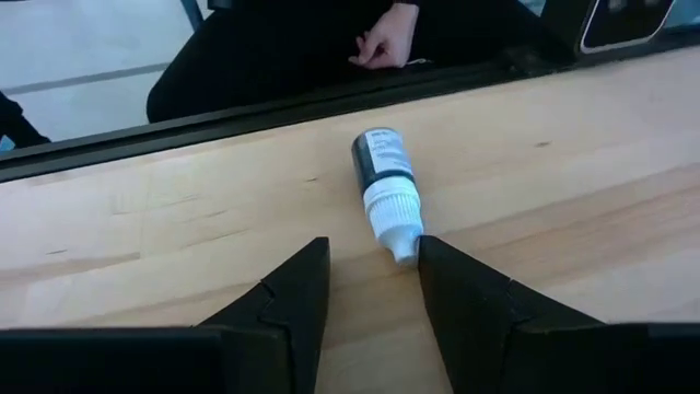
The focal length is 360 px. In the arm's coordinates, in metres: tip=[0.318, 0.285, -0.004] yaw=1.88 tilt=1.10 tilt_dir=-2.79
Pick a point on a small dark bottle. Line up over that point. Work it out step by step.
Small dark bottle: pixel (384, 192)
Where the gripper would land: (382, 257)
Error right in the picture ≈ 0.002 m
Error up in the picture ≈ 0.015 m
Picture right, in the arm's axes = (cos(yaw), sin(yaw)) = (cos(1.88), sin(1.88)) = (-0.304, 0.953)
Picture up, in the arm's axes = (-sin(yaw), cos(yaw)) = (-0.953, -0.304)
Move = error right × picture right + error up × picture up = 0.002 × (-0.304, 0.953) + 0.015 × (-0.953, -0.304) = (-0.015, -0.003) m
New position = tip + move = (0.318, 0.285) + (-0.015, -0.003) = (0.303, 0.282) m
Length of the move = √((-0.015)² + (-0.003)²) = 0.015 m
Lined up already (within 0.02 m)? 0.015 < 0.02, so yes
